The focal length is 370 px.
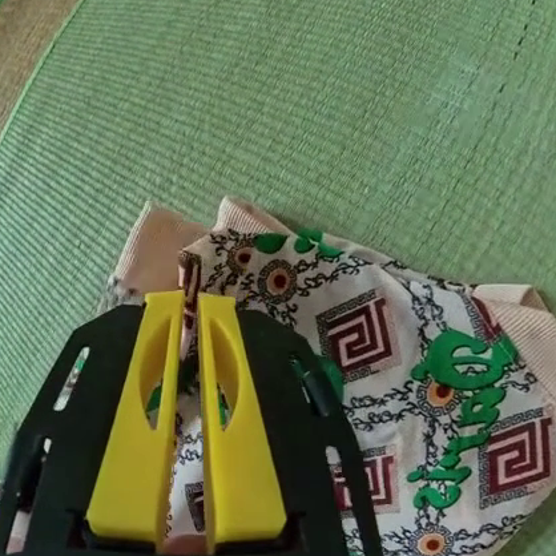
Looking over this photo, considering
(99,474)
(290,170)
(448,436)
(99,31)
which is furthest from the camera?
(99,31)

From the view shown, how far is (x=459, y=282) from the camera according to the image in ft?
0.667

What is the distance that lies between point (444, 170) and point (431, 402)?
130 millimetres

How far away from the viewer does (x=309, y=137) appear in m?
0.240

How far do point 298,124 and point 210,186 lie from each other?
7.4cm

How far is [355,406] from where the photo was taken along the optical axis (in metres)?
0.202

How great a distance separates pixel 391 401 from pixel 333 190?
12.7 cm

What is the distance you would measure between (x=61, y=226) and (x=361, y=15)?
300 mm

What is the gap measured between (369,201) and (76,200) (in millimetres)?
242

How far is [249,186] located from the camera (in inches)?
9.75

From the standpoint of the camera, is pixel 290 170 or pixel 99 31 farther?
pixel 99 31

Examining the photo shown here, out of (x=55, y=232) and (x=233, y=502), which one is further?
(x=55, y=232)

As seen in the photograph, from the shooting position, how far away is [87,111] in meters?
0.306

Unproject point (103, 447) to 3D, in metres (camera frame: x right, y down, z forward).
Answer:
(-0.033, 0.034, 0.063)

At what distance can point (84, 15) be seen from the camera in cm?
33.1

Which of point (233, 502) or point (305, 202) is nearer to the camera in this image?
point (233, 502)

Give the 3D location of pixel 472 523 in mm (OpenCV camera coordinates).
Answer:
(120, 132, 174)

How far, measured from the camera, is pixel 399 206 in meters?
0.219

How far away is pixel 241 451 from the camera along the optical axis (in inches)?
2.75

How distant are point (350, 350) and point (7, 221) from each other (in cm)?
35.8

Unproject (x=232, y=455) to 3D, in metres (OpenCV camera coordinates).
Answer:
(-0.008, 0.035, 0.069)

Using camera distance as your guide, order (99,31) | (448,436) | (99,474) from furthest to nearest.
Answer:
(99,31), (448,436), (99,474)

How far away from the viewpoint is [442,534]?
178mm
